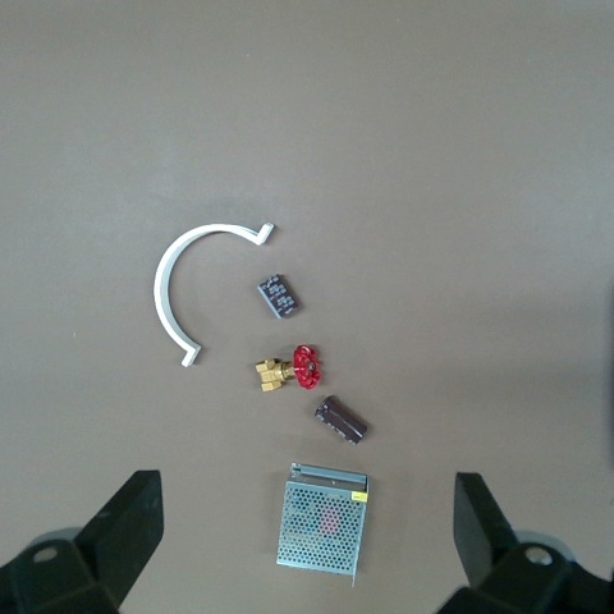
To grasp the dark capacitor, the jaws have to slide right.
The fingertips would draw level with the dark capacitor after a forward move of 42.5 centimeters.
